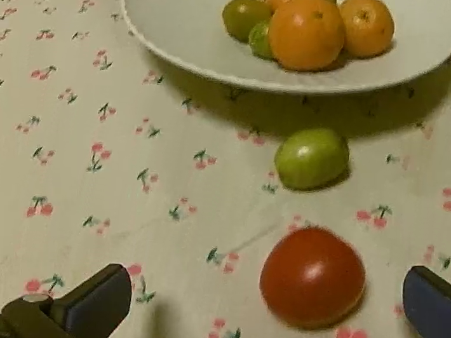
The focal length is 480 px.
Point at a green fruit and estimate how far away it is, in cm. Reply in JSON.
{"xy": [310, 159], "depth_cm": 21.1}
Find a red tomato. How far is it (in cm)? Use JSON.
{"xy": [313, 276], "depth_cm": 16.1}
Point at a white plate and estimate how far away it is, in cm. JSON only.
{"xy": [172, 4], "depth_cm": 29.1}
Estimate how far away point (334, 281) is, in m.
0.161
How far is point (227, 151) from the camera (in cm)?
23.7
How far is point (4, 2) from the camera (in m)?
0.348
